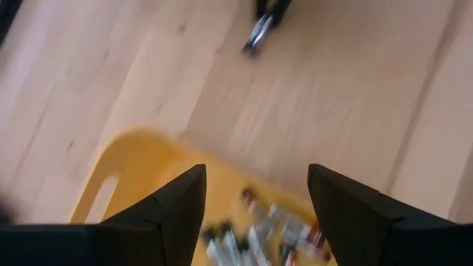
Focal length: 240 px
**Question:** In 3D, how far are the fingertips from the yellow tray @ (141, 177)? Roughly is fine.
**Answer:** 15 cm.

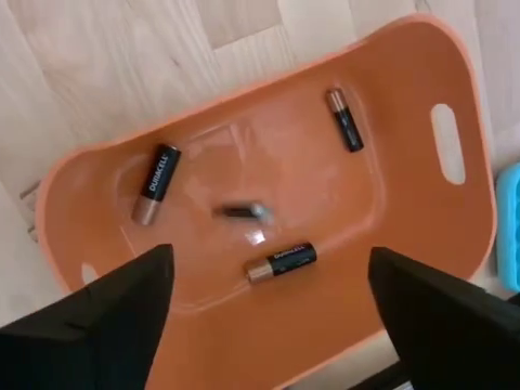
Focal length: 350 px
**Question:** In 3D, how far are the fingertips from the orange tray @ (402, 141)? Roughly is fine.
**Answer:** 16 cm.

